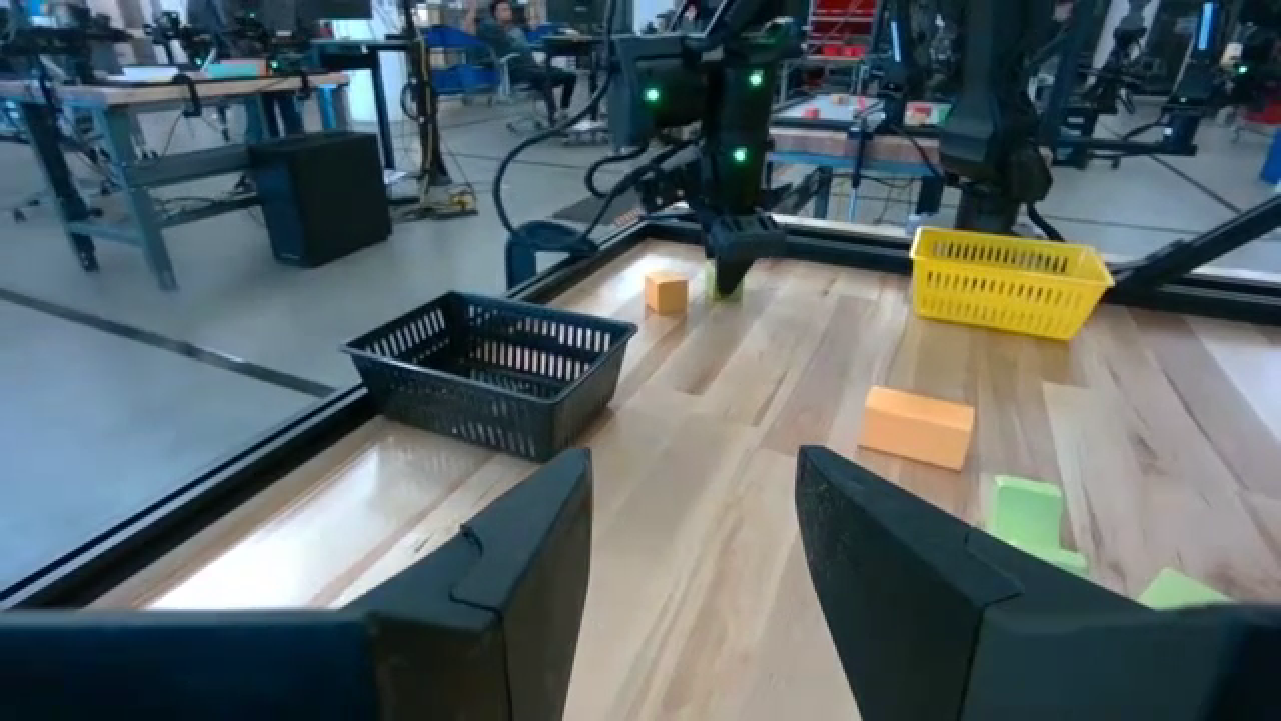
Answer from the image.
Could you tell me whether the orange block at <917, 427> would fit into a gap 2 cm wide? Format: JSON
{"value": false}

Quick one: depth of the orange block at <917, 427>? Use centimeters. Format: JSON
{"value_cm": 38.2}

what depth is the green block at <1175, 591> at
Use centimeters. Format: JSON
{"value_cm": 28.0}

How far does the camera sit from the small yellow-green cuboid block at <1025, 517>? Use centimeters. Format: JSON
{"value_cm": 31.5}

